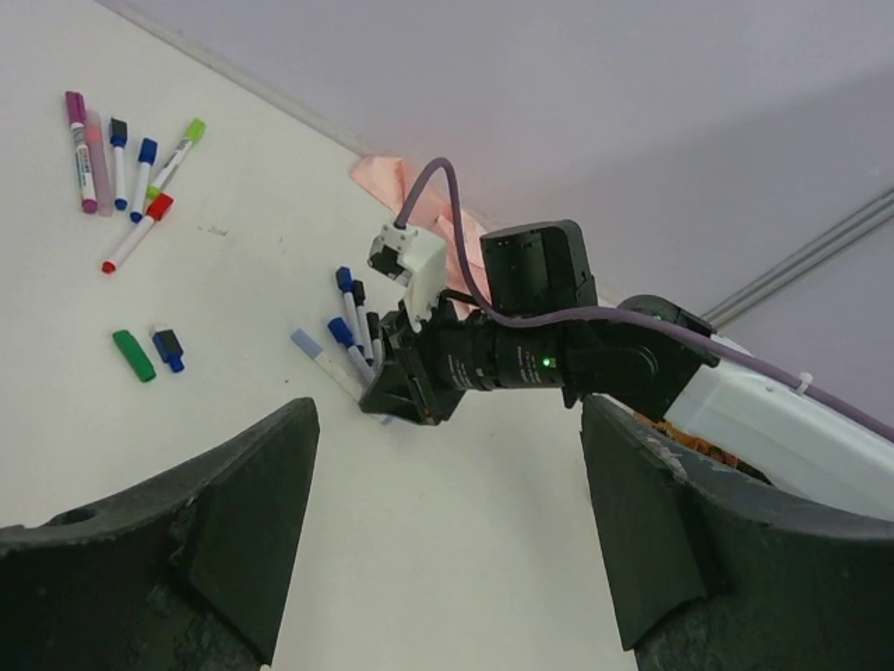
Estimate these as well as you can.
Ignoring left-right and up-down, how far ahead of the fingers along the gripper's axis is the pen at [162, 203]?

Estimated 32.0cm.

How far is the pen at [162, 203] displaced sideways from the gripper fingers?

Looks like 25.6cm to the left.

